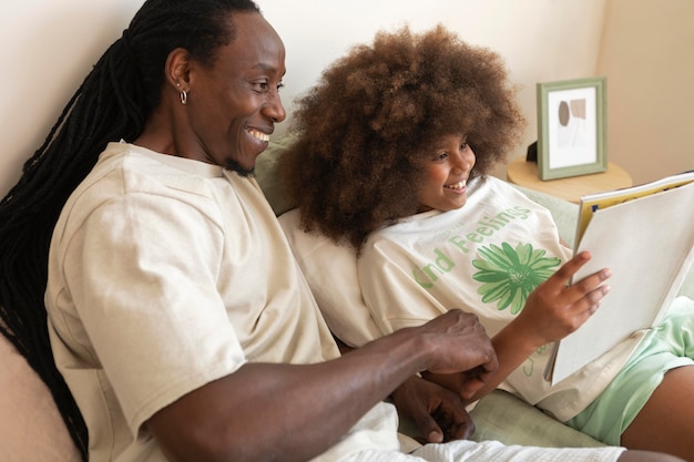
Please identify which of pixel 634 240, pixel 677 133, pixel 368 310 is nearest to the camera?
pixel 634 240

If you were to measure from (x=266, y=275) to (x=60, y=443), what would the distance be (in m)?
0.42

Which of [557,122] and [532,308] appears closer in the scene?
[532,308]

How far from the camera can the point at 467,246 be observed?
54.4 inches

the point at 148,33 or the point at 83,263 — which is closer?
the point at 83,263

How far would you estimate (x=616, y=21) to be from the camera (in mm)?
2684

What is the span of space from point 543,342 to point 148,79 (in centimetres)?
86

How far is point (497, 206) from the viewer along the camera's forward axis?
1.51 meters

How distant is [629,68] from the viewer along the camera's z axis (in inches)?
107

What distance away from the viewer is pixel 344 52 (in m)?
1.78

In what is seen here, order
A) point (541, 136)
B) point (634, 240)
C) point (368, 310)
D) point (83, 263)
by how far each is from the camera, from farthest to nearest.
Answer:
point (541, 136)
point (368, 310)
point (634, 240)
point (83, 263)

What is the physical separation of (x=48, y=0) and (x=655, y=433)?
135 centimetres

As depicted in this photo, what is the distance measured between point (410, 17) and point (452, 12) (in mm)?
191

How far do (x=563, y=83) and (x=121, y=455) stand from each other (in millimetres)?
1870

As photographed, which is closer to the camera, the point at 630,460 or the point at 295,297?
the point at 630,460

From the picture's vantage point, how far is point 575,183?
7.37ft

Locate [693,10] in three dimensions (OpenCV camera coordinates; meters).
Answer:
(1.30, -0.83, 2.45)

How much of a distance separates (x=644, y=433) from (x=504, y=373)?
275 millimetres

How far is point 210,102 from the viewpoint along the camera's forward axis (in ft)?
3.82

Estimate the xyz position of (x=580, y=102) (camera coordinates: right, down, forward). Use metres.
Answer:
(0.82, -0.45, 2.31)

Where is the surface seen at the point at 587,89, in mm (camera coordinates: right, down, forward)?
(849, -502, 2314)

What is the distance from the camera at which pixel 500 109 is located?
1454mm

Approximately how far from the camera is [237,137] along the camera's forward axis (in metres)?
1.21
